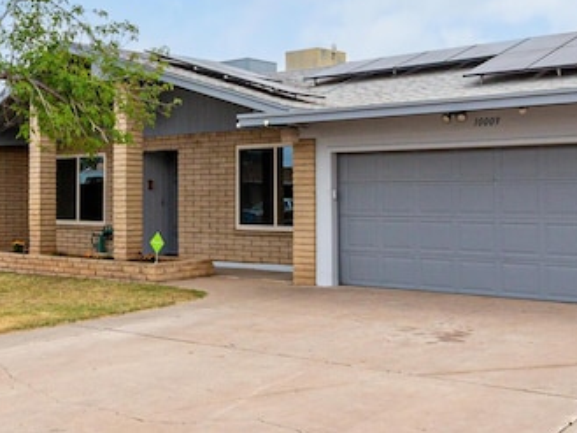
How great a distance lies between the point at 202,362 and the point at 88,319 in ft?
10.4

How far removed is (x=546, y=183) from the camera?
10.3m

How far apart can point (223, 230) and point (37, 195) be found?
4.11 metres

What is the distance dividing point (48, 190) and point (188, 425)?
12.5 metres

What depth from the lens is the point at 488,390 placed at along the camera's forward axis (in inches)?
245

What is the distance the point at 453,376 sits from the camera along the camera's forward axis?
671cm

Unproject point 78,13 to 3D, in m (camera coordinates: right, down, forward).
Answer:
(-3.12, -3.04, 11.75)

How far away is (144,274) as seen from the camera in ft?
46.2

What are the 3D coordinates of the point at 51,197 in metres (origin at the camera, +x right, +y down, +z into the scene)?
(-5.01, -0.44, 17.20)

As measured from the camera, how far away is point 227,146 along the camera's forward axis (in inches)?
621

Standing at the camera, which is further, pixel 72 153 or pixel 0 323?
pixel 72 153

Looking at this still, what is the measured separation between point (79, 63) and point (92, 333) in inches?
178

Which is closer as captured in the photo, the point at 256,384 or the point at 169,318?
the point at 256,384

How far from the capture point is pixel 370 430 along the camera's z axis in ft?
17.5

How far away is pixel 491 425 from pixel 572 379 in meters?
1.48

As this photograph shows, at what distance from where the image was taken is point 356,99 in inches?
493

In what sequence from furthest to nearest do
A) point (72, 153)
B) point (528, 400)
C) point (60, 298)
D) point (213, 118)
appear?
point (72, 153) > point (213, 118) > point (60, 298) > point (528, 400)

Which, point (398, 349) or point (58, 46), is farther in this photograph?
point (58, 46)

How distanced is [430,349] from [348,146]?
5.12 metres

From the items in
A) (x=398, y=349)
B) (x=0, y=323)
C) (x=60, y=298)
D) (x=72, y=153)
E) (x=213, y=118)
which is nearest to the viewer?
(x=398, y=349)

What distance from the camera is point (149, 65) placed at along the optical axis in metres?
12.9

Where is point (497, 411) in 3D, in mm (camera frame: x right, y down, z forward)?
(1512, 1404, 5632)

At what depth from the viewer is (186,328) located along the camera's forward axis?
9.41 m
